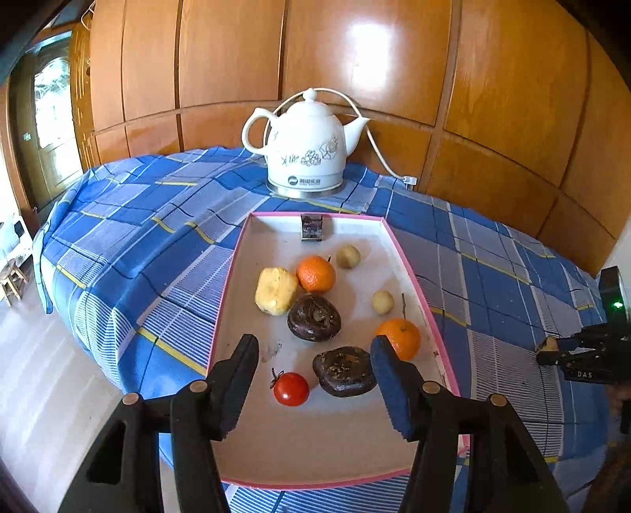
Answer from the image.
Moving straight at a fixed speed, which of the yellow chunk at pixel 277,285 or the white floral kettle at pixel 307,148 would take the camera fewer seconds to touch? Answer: the yellow chunk
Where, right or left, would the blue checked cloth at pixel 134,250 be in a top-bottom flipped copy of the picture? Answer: left
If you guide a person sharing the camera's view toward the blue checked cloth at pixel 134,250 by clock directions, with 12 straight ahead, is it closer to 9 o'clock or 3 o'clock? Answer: 9 o'clock
